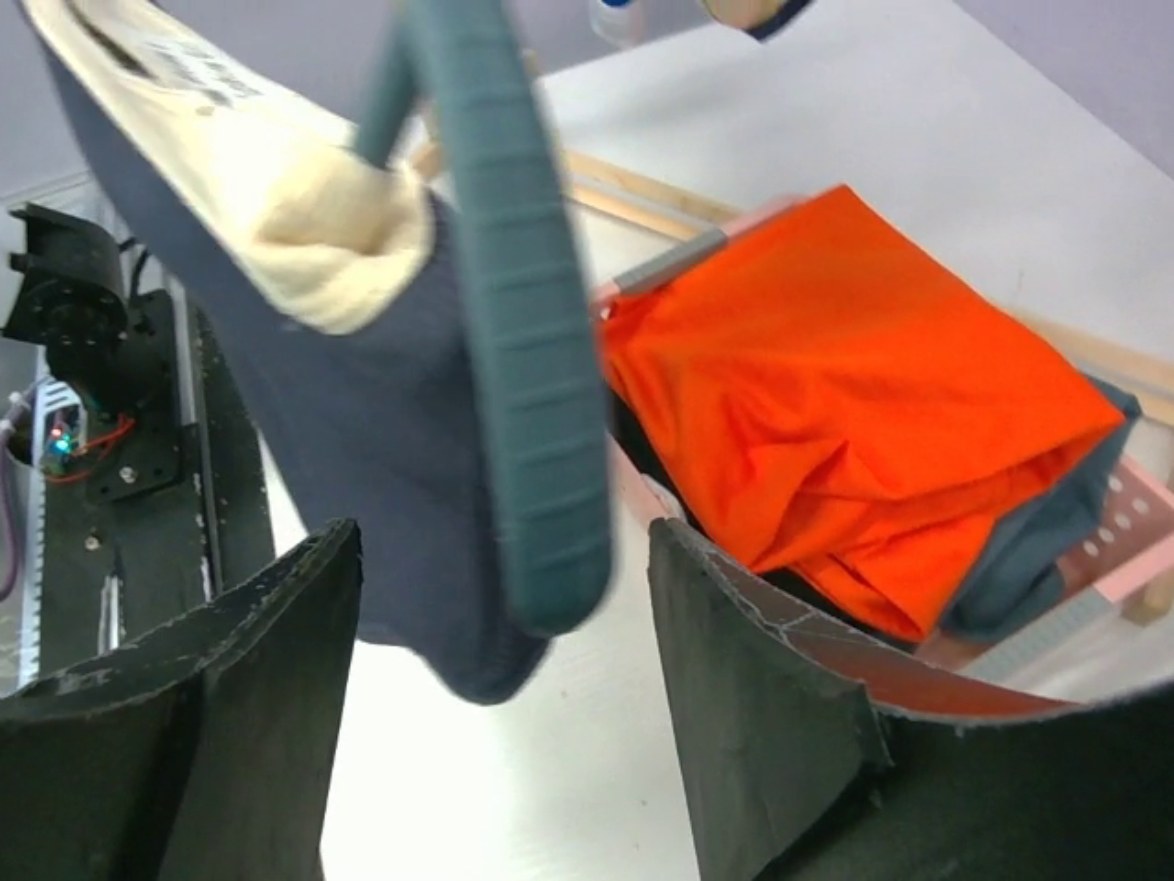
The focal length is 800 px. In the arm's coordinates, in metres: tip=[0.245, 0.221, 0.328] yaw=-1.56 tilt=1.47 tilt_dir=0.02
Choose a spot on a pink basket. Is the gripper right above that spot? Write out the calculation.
Pink basket: at (1145, 540)
Where the gripper would land: (585, 809)
Error right in the picture: about 0.278 m
Error up in the picture: about 0.099 m
Picture right, in the arm's axes = (cos(yaw), sin(yaw)) = (cos(-1.56), sin(-1.56)) = (0.011, -1.000)
Picture up, in the arm's axes = (-sin(yaw), cos(yaw)) = (1.000, 0.011)
Move = error right * picture right + error up * picture up = 0.278 * (0.011, -1.000) + 0.099 * (1.000, 0.011) = (0.102, -0.277) m
New position = tip + move = (0.245, 0.221) + (0.102, -0.277) = (0.347, -0.056) m
Distance to move = sqrt(0.102^2 + (-0.277)^2) = 0.295 m
Lined up (within 0.02 m)? 0.295 >= 0.02, so no
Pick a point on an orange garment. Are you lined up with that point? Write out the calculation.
Orange garment: at (863, 413)
Where the gripper would land: (585, 809)
Error right in the picture: about 0.155 m
Error up in the picture: about 0.165 m
Picture right, in the arm's axes = (cos(yaw), sin(yaw)) = (cos(-1.56), sin(-1.56)) = (0.011, -1.000)
Picture up, in the arm's axes = (-sin(yaw), cos(yaw)) = (1.000, 0.011)
Move = error right * picture right + error up * picture up = 0.155 * (0.011, -1.000) + 0.165 * (1.000, 0.011) = (0.167, -0.153) m
New position = tip + move = (0.245, 0.221) + (0.167, -0.153) = (0.412, 0.068) m
Distance to move = sqrt(0.167^2 + (-0.153)^2) = 0.226 m
Lined up (within 0.02 m)? 0.226 >= 0.02, so no
